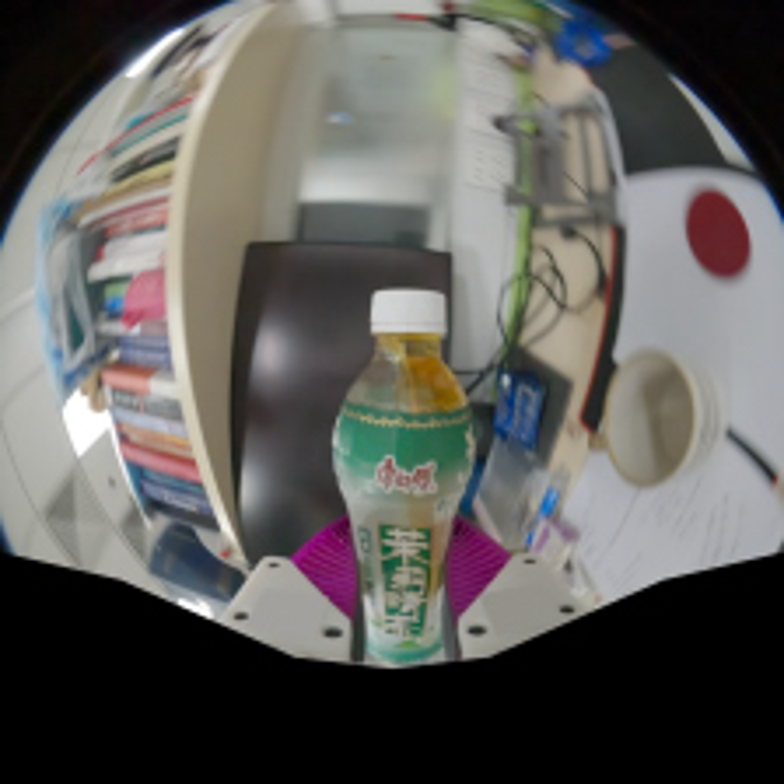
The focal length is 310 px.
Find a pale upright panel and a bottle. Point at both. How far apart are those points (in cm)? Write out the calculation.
Pale upright panel: pixel (239, 211), depth ≈ 34.3 cm
Bottle: pixel (404, 491), depth ≈ 9.7 cm
Difference in the image plane ≈ 36.8 cm
Depth difference = 34.3 - 9.7 = 24.6 cm
Distance = sqrt(difference in the image plane^2 + depth difference^2) = sqrt(36.8^2 + 24.6^2) = 44.3 cm
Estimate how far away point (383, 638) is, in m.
0.121
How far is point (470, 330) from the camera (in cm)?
51.9
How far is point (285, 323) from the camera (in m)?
0.411
